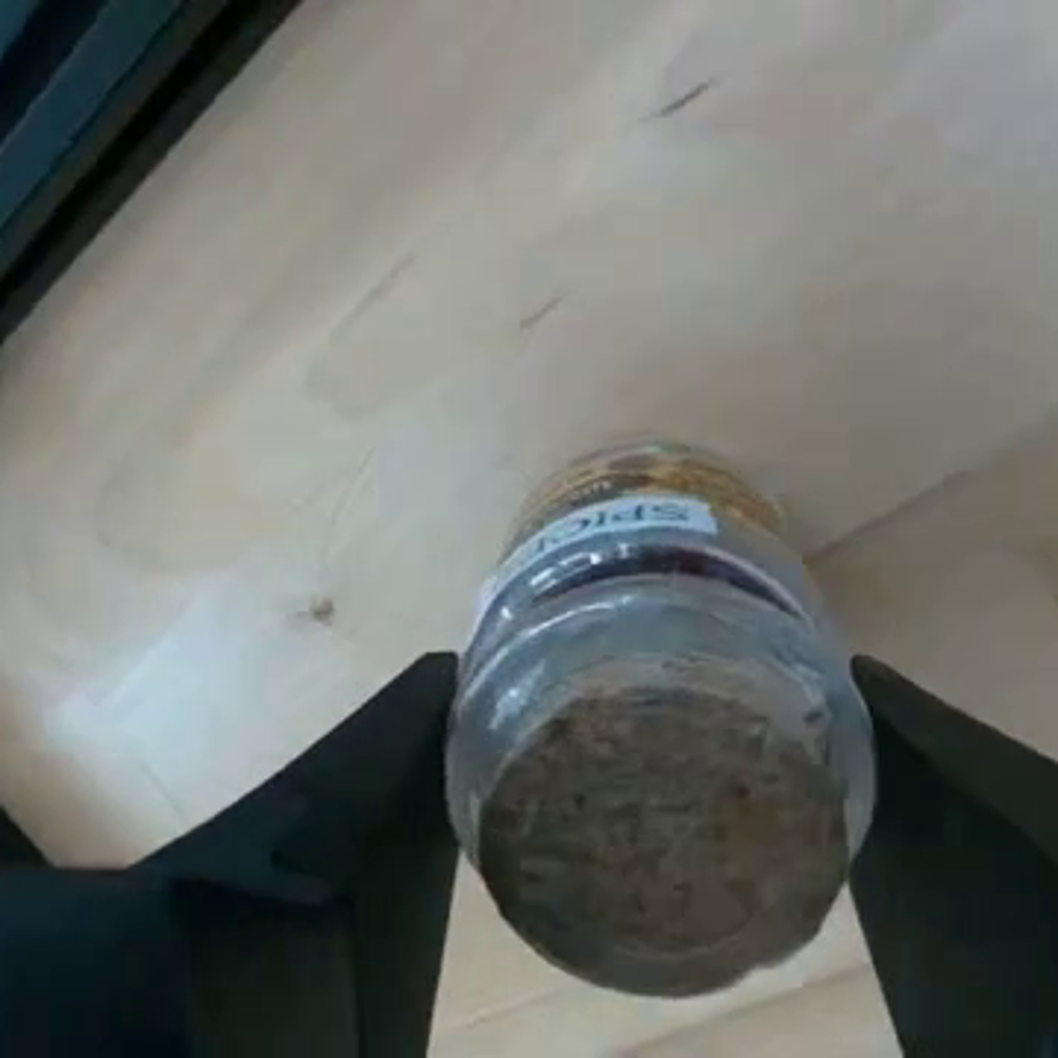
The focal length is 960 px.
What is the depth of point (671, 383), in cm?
12.7
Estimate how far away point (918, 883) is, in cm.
7.9
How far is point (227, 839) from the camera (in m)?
0.064
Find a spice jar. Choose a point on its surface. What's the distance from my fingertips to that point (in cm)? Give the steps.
Where the fingertips would meet: at (617, 705), depth ≈ 11.0 cm
Spice jar: at (659, 745), depth ≈ 7.6 cm
Ahead = object depth - fingertip depth = 7.6 - 11.0 = -3.4 cm
Right of the fingertips ≈ 0.0 cm
Down from the fingertips ≈ -0.3 cm
Total distance = √(ahead² + right² + down²) = √((-3.4)² + 0.0² + (-0.3)²) = 3.4 cm
